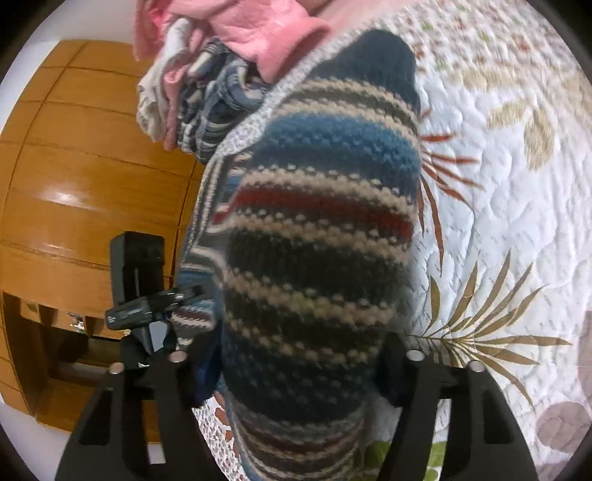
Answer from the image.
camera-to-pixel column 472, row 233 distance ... 8.9 cm
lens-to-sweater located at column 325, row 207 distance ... 6.7 cm
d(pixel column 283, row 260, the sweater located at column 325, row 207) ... 2.1 cm
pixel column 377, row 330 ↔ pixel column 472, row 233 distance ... 7.4 cm
